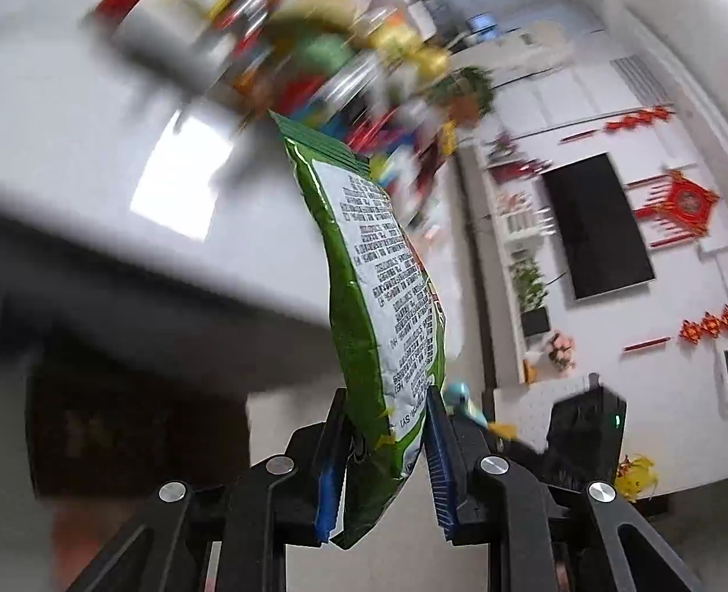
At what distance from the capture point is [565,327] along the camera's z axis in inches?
89.46

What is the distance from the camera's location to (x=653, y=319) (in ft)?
6.130

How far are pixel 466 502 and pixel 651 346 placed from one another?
8.600 ft

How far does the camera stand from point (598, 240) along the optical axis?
2.271m

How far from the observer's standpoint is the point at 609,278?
2.149 metres

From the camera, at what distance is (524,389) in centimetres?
226.6

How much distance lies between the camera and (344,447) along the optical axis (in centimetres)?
9.1

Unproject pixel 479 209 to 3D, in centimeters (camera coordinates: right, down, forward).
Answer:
(100.4, -76.8, 296.8)

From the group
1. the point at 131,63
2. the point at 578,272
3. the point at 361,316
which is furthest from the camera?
the point at 578,272

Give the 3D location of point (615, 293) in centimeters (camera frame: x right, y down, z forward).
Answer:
(179.3, -4.2, 209.9)

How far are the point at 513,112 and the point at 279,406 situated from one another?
11.431 ft

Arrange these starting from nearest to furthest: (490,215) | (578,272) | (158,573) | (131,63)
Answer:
(158,573) → (131,63) → (578,272) → (490,215)

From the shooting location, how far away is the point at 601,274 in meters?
2.192

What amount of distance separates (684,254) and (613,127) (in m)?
1.339

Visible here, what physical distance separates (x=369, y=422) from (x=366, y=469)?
0.067 feet

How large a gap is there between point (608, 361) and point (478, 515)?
258.1cm

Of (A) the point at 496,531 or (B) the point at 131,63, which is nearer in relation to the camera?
(A) the point at 496,531

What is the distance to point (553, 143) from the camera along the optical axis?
2720mm

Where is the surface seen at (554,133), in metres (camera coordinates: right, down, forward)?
(1.738, -1.540, 2.733)

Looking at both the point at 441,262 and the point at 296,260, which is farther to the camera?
the point at 441,262

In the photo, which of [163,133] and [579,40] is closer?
[163,133]

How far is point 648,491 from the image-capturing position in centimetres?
149.1

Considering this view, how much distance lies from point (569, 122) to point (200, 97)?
3.499 metres
